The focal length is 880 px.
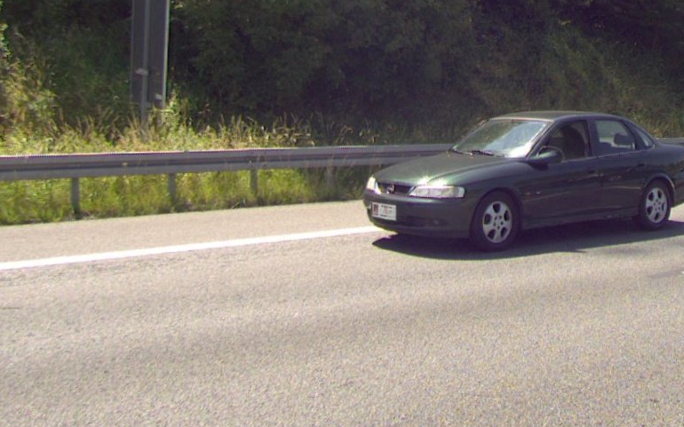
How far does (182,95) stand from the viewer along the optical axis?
17404 mm

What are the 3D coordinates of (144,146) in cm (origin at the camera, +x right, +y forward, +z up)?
(-287, 1335, 98)

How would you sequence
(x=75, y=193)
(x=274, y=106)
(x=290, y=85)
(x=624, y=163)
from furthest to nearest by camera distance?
(x=274, y=106) → (x=290, y=85) → (x=75, y=193) → (x=624, y=163)

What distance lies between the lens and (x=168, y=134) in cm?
1617

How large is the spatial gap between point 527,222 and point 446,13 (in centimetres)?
1122

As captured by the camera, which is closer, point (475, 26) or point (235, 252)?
point (235, 252)

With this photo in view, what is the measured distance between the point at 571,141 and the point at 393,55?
9353 mm

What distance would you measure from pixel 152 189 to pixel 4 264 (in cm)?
458

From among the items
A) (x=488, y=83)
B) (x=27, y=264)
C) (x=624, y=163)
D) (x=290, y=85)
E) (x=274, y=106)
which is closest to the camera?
(x=27, y=264)

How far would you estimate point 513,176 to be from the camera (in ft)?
29.6

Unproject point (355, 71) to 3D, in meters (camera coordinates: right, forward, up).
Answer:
(0.31, 19.82, 3.08)

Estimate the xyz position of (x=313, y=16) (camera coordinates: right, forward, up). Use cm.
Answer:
(-56, 1704, 369)

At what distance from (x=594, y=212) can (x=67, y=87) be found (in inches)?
416

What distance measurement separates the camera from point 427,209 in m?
9.01

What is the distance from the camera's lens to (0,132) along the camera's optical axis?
1507cm

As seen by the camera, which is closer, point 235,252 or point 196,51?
point 235,252

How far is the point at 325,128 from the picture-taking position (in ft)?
59.9

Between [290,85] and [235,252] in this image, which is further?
[290,85]

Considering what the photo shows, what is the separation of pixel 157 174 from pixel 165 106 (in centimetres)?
409

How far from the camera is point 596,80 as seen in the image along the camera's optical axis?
81.8ft

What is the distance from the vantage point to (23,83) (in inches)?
636

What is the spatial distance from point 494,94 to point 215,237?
13.6 metres

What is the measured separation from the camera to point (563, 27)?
26695 millimetres
